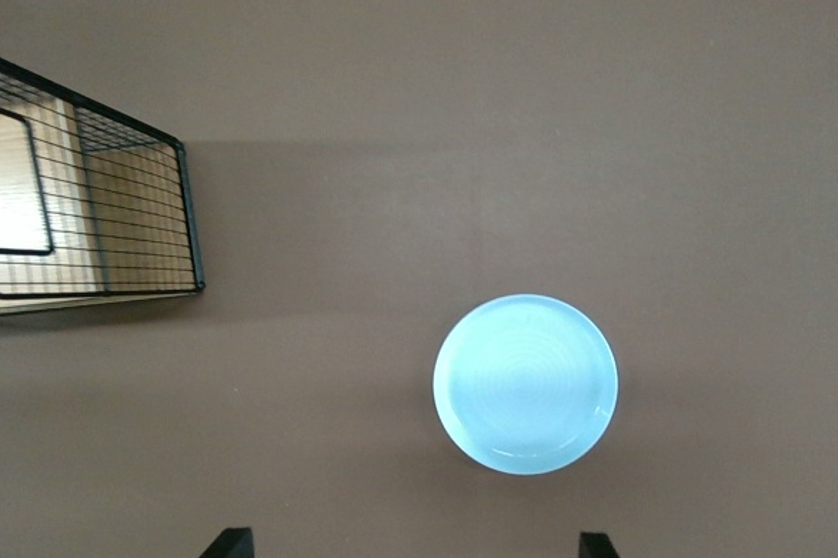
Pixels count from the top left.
Where does the pale blue plate at (526, 381) sit laterally compared with the fingertips, in metres?

0.084 m right

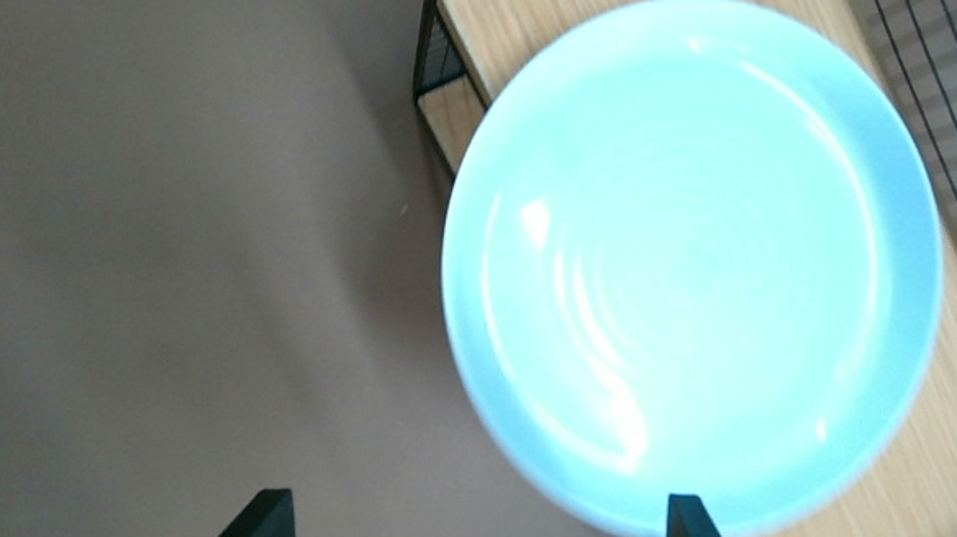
Where does the plate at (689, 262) sit laterally compared with the fingertips, in metres?

0.067 m right

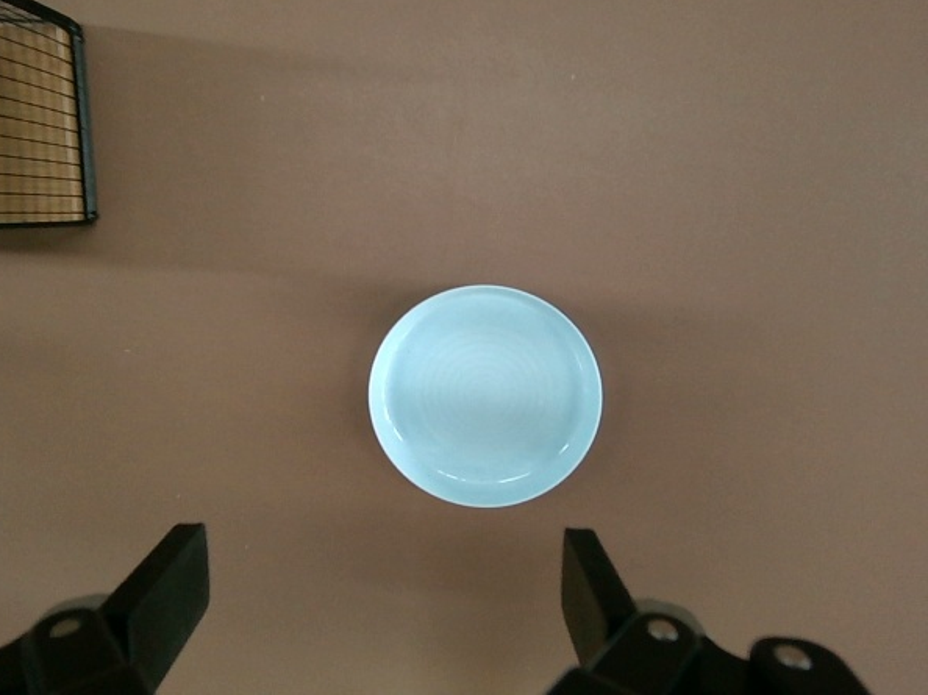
Where does the plate at (486, 397) sit laterally compared with the fingertips, in metres?

0.059 m right

